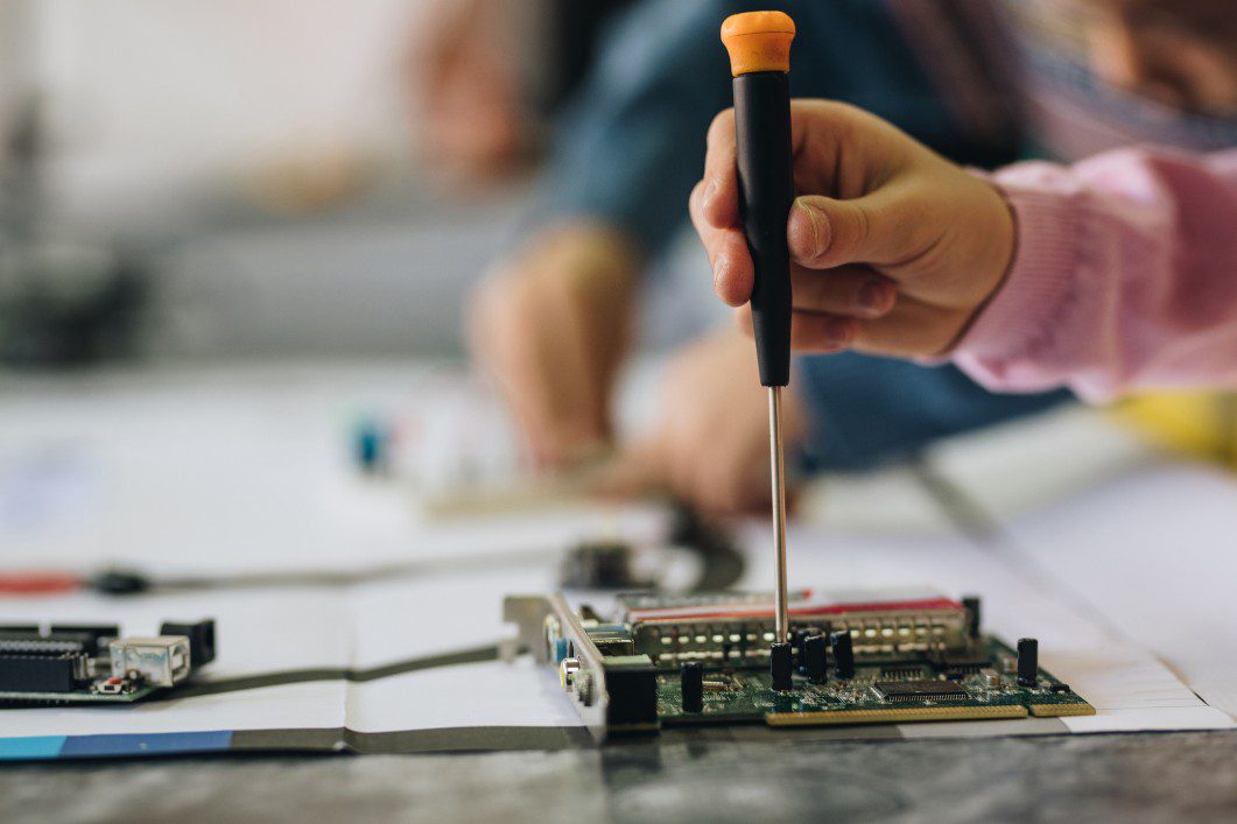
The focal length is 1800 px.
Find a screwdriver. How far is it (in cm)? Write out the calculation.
Position in the image: (766, 234)
Edge pixels: (756, 12), (786, 684)
Size in the image = √((786 - 756)² + (684 - 12)²) = 673 px
True size ≈ 17.5 cm
Depth = focal length · true size / size in the image = 1800 · 17.5 / 673 = 46.8 cm
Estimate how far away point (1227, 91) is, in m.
0.694
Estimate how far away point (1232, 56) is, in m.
0.678
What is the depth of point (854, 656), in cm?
50.8
